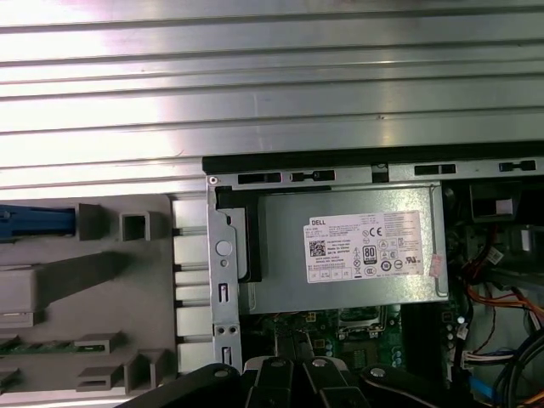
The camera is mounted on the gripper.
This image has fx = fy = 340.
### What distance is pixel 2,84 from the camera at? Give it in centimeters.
37.5 centimeters

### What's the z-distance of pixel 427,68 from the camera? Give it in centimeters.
38.6 centimeters

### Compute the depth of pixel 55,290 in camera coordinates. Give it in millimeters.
254 millimeters

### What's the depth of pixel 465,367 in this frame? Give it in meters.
0.338 meters

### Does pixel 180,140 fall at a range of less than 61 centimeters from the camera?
yes

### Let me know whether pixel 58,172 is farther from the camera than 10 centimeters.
yes

